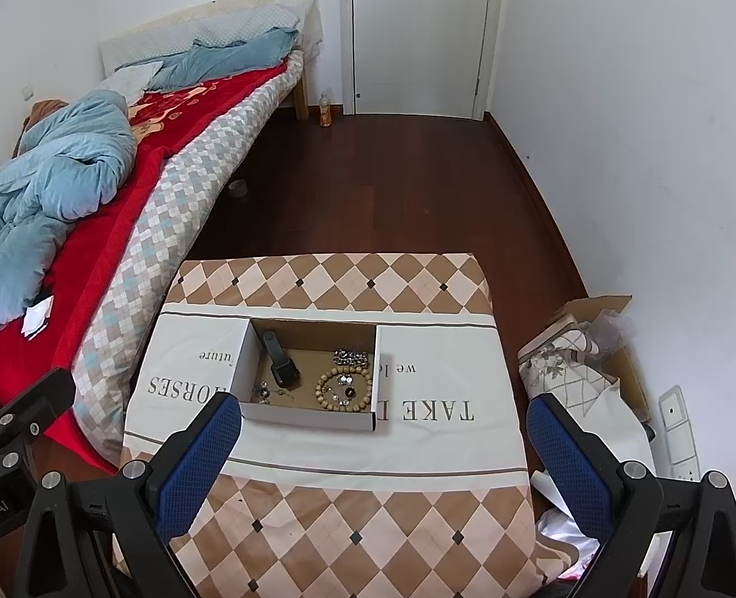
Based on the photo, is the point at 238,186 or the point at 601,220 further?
the point at 238,186

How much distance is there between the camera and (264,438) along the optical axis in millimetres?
415

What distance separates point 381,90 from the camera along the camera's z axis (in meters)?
1.93

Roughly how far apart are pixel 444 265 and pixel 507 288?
0.66 m

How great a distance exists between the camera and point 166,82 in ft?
4.66

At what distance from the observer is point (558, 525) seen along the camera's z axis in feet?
1.88

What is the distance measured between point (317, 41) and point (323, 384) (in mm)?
2058

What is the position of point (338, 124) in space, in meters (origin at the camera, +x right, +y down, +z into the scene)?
(-0.193, -1.099, 1.981)

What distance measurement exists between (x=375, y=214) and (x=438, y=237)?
0.909ft

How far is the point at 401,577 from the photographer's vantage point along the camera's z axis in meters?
0.30

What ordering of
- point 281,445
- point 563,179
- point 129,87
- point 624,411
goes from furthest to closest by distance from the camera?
point 129,87, point 563,179, point 624,411, point 281,445

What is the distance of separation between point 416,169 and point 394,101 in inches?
29.55

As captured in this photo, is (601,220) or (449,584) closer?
(449,584)

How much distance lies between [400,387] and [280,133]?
1951 millimetres

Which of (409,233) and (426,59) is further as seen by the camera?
(426,59)

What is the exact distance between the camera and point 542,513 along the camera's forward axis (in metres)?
0.66

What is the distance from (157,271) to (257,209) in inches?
34.91

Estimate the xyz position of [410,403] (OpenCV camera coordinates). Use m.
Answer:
(0.056, 0.140, 0.445)

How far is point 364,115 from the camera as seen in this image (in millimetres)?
2064

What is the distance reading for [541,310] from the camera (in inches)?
42.86

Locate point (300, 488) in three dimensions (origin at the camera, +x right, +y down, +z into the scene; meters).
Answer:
(-0.086, 0.234, 0.376)

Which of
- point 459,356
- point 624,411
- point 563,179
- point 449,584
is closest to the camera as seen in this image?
point 449,584

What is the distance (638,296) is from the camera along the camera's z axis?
2.398 ft
